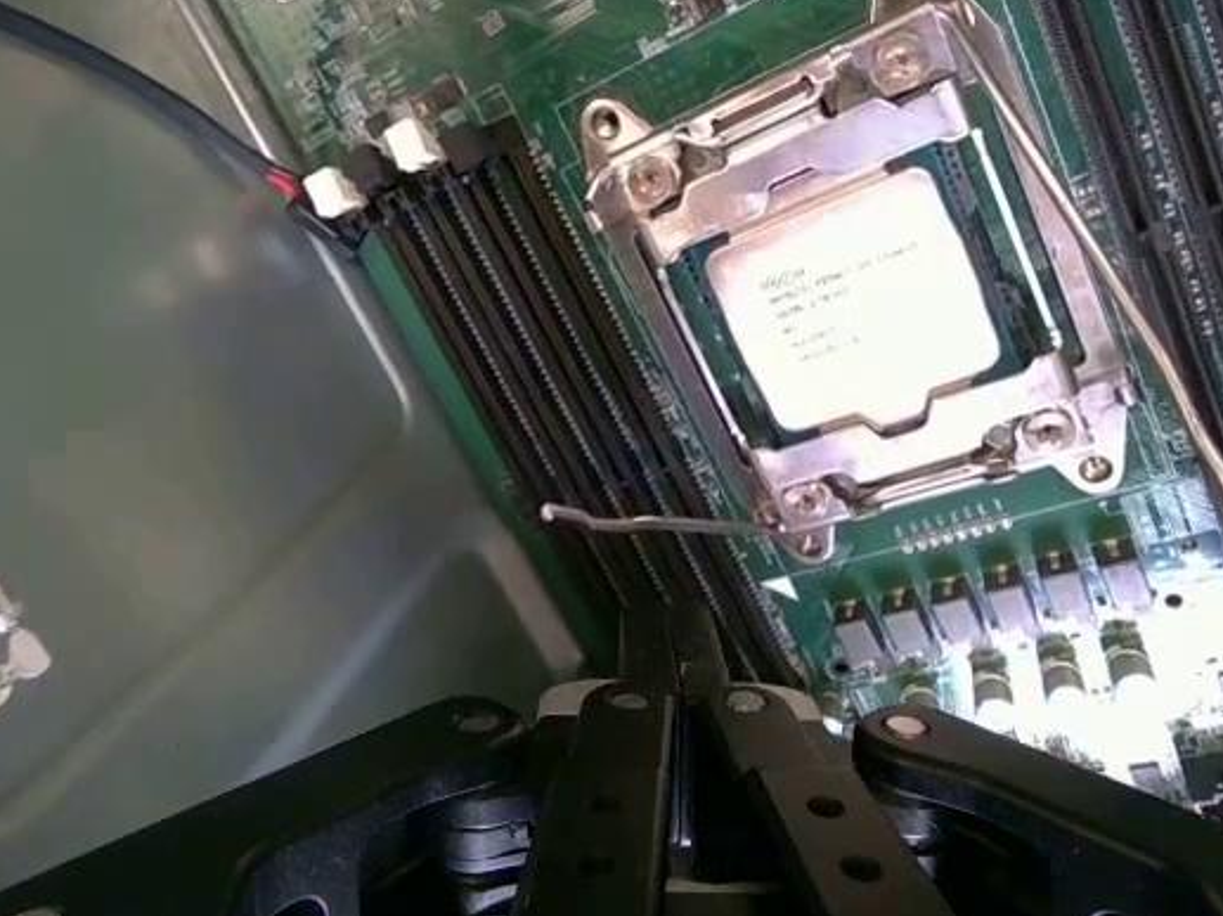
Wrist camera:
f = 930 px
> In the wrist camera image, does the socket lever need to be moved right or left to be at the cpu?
Right.
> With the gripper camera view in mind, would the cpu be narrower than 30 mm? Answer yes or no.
No.
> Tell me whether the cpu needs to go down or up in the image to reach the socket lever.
Down.
